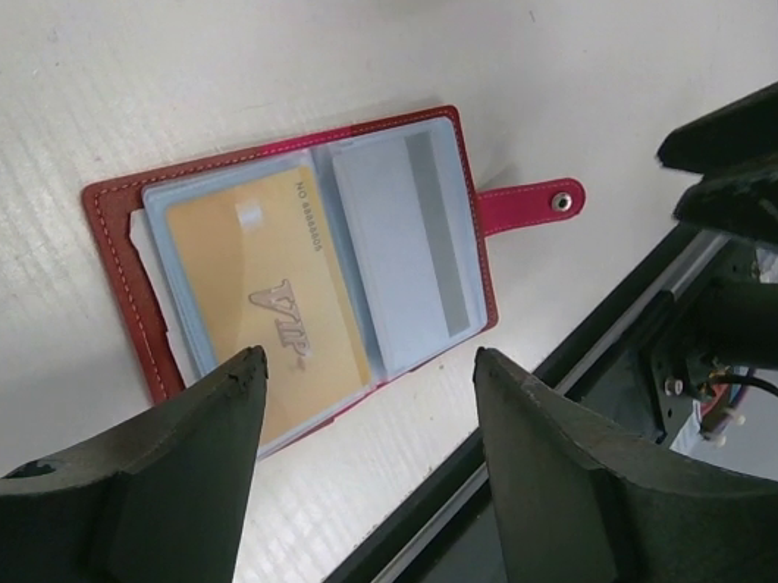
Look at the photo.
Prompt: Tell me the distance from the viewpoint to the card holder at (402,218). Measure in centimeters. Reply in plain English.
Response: The distance from the camera to the card holder at (402,218) is 22.7 cm.

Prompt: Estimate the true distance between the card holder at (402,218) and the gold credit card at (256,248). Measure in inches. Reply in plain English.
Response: Measured point to point, the card holder at (402,218) and the gold credit card at (256,248) are 2.5 in apart.

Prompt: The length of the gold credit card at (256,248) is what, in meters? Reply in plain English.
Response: The maximum extent of the gold credit card at (256,248) is roughly 0.084 m.

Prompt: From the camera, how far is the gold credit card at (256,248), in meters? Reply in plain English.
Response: Along the camera's viewing axis, the gold credit card at (256,248) is 0.189 m out.

